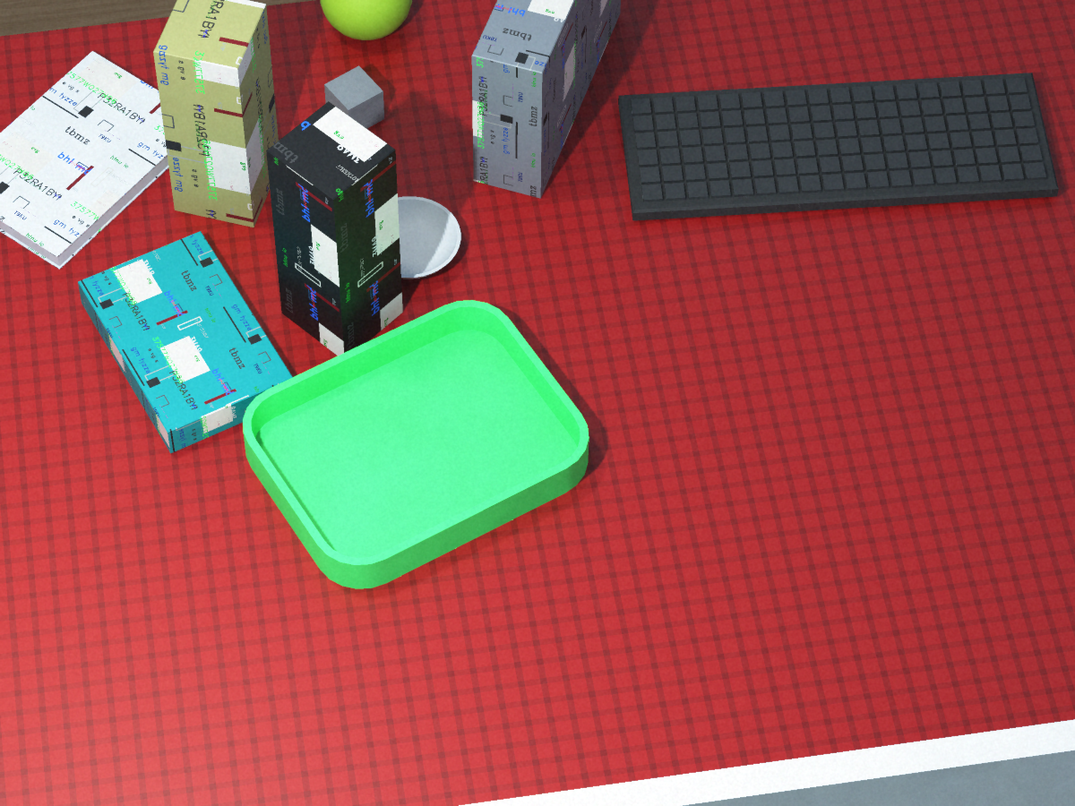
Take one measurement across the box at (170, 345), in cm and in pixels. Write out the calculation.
Real span ≈ 11.6 cm
Edge pixels: (124, 373), (245, 301)
Apparent span = √((245 - 124)² + (373 - 301)²) = 141 px
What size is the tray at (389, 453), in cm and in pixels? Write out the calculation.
Real span ≈ 24.2 cm
Edge pixels: (279, 510), (550, 373)
Apparent span = √((550 - 279)² + (510 - 373)²) = 304 px
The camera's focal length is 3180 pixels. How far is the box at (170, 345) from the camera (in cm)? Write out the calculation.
Depth = focal length × real span / apparent span = 3180 × 11.6 / 141 = 261.6 cm
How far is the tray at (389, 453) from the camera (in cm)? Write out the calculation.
Depth = focal length × real span / apparent span = 3180 × 24.2 / 304 = 253.1 cm
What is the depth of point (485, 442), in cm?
251.9
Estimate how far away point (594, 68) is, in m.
2.744
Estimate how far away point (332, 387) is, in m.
2.546
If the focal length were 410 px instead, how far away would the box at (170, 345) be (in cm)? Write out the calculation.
Depth = focal length × real span / apparent span = 410 × 11.6 / 141 = 33.7 cm
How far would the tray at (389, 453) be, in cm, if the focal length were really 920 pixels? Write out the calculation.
Depth = focal length × real span / apparent span = 920 × 24.2 / 304 = 73.2 cm
